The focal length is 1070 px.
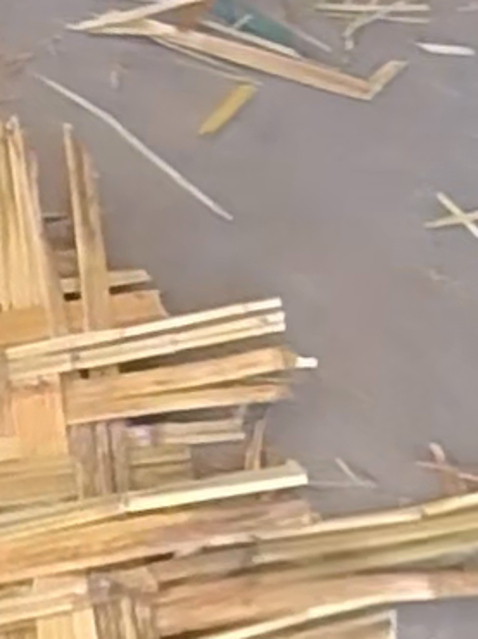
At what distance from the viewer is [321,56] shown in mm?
854

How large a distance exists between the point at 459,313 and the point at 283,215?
0.451 ft

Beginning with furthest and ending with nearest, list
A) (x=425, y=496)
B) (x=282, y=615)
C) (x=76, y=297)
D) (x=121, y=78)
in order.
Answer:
(x=121, y=78)
(x=76, y=297)
(x=425, y=496)
(x=282, y=615)

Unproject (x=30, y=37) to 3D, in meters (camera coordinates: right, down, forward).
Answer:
(-0.173, -0.233, 0.865)

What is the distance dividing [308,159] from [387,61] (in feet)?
0.474

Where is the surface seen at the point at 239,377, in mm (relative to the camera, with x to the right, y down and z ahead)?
(0, 32, 615)

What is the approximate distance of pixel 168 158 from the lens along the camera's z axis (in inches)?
30.31

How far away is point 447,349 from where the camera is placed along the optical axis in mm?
642

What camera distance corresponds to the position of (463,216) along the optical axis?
2.369ft

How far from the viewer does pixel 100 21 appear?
0.881 meters

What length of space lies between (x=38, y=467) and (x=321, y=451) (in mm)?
149

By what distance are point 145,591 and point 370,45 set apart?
0.507m

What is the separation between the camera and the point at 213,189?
0.745 meters

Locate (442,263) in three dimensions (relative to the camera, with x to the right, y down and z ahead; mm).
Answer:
(132, -36, 691)

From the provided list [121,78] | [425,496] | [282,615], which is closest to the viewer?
[282,615]

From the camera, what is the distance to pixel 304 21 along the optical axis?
890 millimetres

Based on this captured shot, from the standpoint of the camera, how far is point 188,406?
60.4 centimetres

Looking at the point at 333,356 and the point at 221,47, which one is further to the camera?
the point at 221,47

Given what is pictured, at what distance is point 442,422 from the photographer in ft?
1.981

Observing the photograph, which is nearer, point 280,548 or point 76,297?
point 280,548

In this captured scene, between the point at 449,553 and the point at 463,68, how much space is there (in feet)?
1.458

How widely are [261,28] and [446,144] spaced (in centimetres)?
20.3
